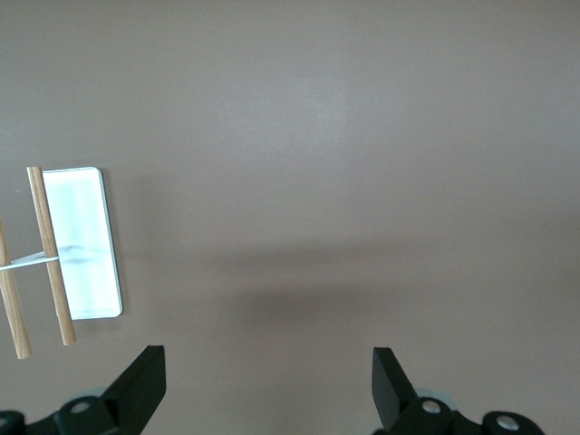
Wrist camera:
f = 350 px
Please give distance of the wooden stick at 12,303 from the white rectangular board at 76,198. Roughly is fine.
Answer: The Euclidean distance from the wooden stick at 12,303 to the white rectangular board at 76,198 measures 18 cm.
